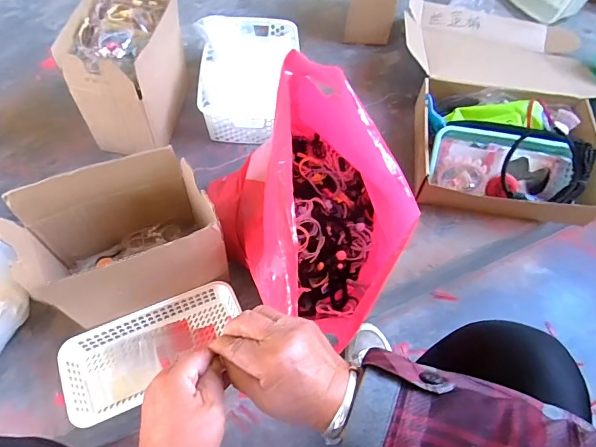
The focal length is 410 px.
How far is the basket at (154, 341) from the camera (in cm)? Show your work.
Opposite edges: (61, 390), (240, 312)
Physical span ≈ 29.6 cm
Apparent span = √((240 − 61)² + (390 − 312)²) = 195 px
Depth = focal length × physical span ÷ apparent span = 410 × 29.6 ÷ 195 = 62.2 cm
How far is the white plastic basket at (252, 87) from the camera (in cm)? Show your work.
Opposite edges: (247, 17), (247, 144)
Physical span ≈ 27.1 cm
Apparent span = 144 − 17 = 127 px
Depth = focal length × physical span ÷ apparent span = 410 × 27.1 ÷ 127 = 87.5 cm
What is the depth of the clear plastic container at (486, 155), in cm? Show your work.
Opposite edges: (430, 155), (573, 169)
Physical span ≈ 26.4 cm
Apparent span = √((573 − 430)² + (169 − 155)²) = 144 px
Depth = focal length × physical span ÷ apparent span = 410 × 26.4 ÷ 144 = 75.2 cm
